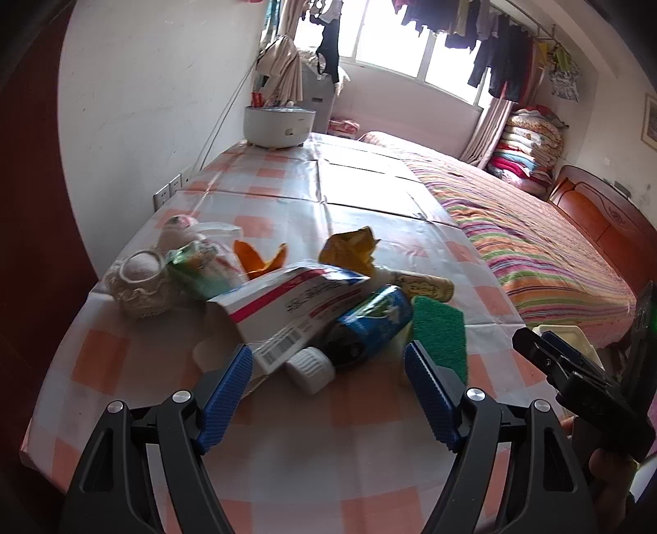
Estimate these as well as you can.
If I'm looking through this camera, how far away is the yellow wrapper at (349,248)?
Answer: 25.2 cm
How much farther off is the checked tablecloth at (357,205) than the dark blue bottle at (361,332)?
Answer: 26.0 cm
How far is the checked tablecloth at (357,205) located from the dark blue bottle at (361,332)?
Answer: 31.2 cm
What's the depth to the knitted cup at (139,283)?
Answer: 16.5 cm
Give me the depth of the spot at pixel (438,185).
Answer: 70.2 cm
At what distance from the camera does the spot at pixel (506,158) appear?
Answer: 200.9 cm
